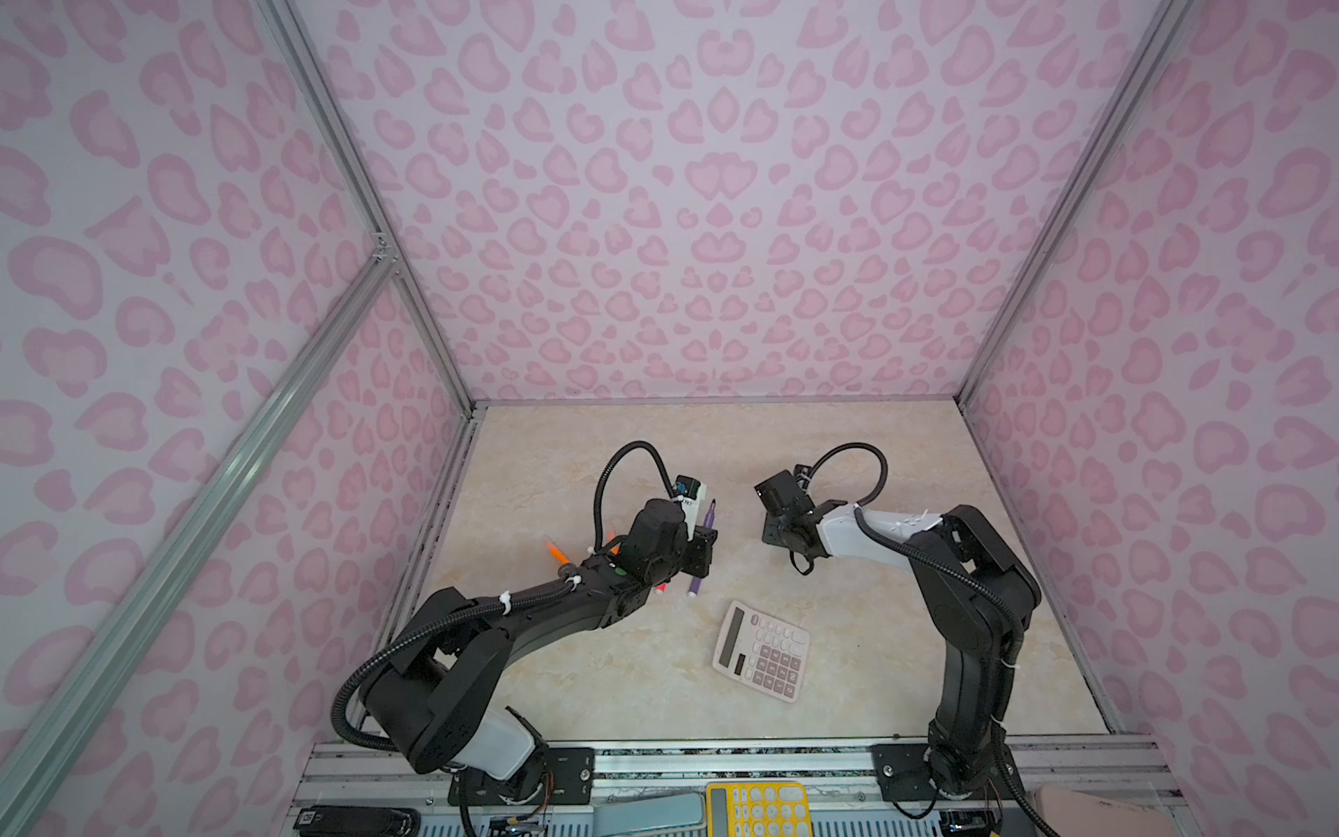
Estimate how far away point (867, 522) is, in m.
0.644
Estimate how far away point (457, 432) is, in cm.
124.3
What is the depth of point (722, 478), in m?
1.092
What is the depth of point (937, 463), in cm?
111.8
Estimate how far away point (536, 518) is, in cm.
103.9
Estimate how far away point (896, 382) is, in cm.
123.4
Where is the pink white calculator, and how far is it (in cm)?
(766, 652), 84.4 cm
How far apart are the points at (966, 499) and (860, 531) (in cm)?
54.9
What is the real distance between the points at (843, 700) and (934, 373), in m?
0.771
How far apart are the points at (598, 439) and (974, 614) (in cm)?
83.5
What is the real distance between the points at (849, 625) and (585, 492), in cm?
56.1
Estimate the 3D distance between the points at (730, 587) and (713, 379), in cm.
50.2
